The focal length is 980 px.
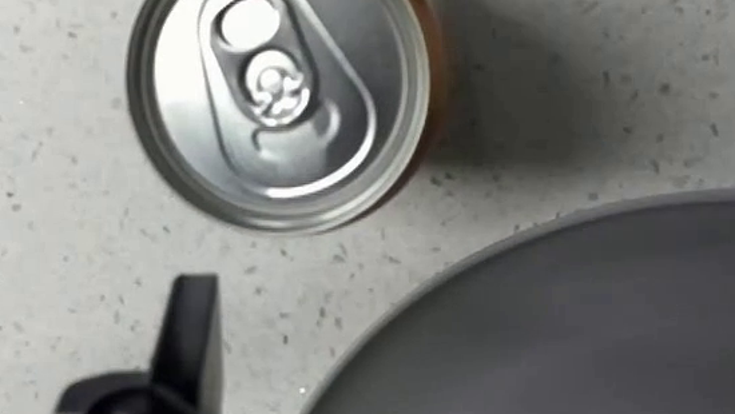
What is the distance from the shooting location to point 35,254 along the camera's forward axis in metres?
0.290

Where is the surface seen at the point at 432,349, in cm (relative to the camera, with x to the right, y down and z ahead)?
(1.7, 3.9, 27.0)

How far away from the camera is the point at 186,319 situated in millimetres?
140

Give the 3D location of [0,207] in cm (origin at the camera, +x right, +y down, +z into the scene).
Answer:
(-11.1, 0.0, 28.9)

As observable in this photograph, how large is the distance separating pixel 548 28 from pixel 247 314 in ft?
0.383

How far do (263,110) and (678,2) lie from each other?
0.133 meters

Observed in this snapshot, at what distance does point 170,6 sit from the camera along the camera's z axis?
16.7 centimetres

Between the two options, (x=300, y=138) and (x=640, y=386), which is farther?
(x=640, y=386)

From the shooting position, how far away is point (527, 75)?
0.261 metres

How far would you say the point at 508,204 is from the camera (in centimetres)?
26.8

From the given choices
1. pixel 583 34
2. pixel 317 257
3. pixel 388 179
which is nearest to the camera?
pixel 388 179

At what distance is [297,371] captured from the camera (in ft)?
0.939

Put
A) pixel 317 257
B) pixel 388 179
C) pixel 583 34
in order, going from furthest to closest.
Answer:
pixel 317 257
pixel 583 34
pixel 388 179

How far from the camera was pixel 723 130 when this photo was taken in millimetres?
257

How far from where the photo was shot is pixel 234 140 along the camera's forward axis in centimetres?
16.9

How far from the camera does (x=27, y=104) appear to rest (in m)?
0.282

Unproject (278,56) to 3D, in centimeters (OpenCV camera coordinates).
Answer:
(-1.5, -2.6, 16.6)

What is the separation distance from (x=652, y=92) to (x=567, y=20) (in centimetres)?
2.9

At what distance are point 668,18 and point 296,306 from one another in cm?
12.7

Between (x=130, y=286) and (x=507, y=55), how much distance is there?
0.128 m

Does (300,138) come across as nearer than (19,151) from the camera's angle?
Yes

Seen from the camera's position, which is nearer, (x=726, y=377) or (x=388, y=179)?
(x=388, y=179)

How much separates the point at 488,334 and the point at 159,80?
134 millimetres
